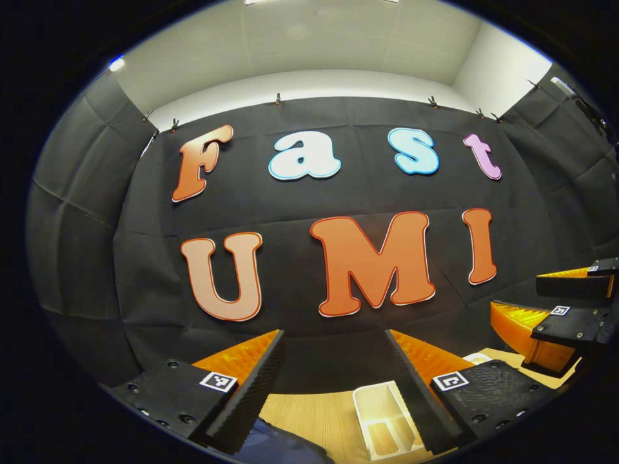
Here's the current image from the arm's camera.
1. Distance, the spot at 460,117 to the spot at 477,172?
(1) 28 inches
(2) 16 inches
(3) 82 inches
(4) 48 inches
(2)
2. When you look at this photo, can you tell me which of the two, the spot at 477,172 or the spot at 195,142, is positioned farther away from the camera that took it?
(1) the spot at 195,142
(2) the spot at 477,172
(1)
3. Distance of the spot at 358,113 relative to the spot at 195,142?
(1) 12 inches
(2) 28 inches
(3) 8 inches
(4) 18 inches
(2)
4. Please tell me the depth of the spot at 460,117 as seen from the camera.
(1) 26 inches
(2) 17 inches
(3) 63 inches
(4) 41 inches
(1)
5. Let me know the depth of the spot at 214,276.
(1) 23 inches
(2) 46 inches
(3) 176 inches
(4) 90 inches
(1)
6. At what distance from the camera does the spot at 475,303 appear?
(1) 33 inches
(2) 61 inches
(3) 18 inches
(3)
